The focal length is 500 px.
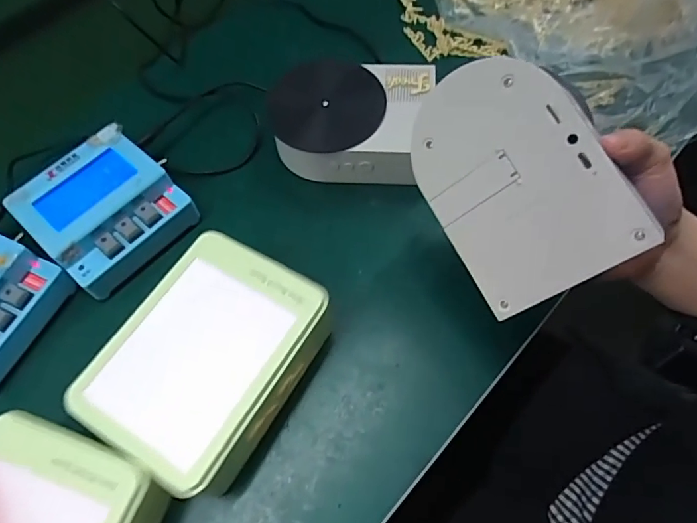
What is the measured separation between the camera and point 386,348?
0.35 meters

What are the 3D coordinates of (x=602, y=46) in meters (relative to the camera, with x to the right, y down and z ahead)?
(0.235, -0.199, 0.461)

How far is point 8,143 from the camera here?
56.6 centimetres

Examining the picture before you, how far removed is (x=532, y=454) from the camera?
1.465 ft

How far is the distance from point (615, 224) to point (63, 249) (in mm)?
350

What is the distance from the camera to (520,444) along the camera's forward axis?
1.469 ft

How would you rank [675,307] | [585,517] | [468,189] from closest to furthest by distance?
[468,189] < [675,307] < [585,517]

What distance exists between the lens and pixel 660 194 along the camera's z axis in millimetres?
286

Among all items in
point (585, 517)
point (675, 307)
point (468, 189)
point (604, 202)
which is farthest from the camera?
point (585, 517)

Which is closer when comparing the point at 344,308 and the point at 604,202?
the point at 604,202

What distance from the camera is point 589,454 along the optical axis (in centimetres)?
43.4

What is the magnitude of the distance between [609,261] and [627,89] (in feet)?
0.83

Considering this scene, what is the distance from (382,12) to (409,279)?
31.7cm

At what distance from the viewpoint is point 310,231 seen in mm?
405

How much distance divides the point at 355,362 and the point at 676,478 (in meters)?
0.26

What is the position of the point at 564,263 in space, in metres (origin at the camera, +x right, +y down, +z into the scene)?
(0.116, 0.001, 0.268)

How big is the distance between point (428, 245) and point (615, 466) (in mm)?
231

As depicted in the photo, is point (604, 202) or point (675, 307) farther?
point (675, 307)

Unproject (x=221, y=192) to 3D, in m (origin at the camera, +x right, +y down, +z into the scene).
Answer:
(-0.108, -0.059, 0.423)

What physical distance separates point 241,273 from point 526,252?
177 mm

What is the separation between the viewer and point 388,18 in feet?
1.72

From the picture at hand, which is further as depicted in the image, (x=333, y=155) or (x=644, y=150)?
(x=333, y=155)

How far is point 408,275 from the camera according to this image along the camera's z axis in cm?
38.3
